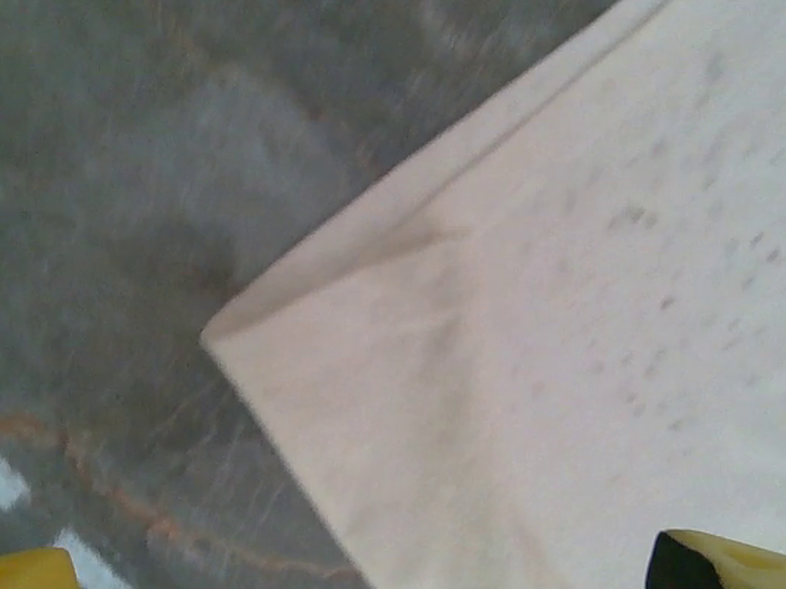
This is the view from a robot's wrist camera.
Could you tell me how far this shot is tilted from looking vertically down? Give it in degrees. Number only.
20
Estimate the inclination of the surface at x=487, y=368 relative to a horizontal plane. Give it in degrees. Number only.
1
